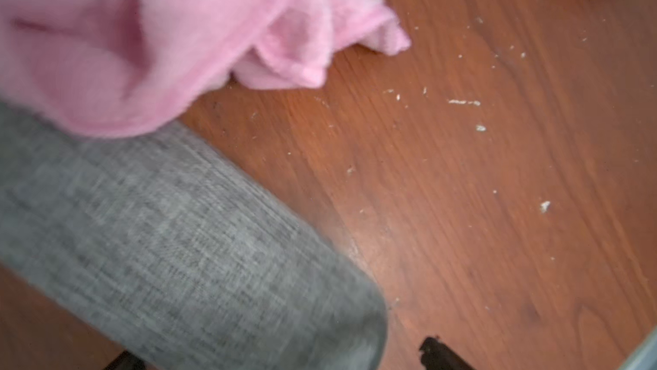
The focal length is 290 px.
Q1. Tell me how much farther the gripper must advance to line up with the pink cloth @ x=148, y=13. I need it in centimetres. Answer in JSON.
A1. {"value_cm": 1.9}

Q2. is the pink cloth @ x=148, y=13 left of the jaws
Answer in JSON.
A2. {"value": true}

